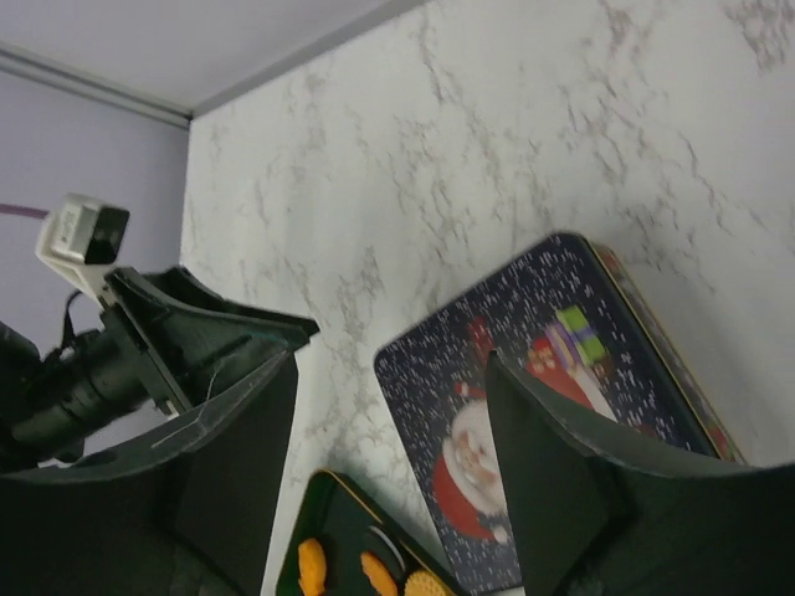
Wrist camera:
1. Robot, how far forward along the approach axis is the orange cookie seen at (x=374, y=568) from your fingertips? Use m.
0.01 m
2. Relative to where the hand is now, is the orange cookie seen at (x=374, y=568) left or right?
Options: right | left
left
